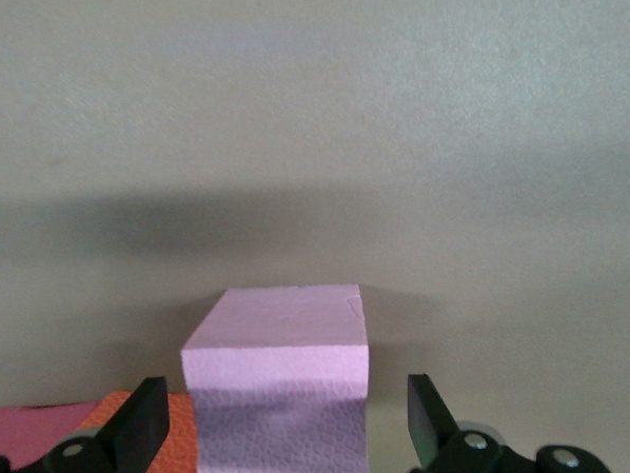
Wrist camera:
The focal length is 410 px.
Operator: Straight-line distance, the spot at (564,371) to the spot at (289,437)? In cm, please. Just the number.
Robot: 14.0
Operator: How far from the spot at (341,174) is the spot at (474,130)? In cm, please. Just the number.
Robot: 5.9
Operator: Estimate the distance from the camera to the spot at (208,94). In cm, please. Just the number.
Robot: 17.2
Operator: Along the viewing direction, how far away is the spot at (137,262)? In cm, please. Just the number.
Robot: 18.2
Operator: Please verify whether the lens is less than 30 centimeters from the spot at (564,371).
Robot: Yes.
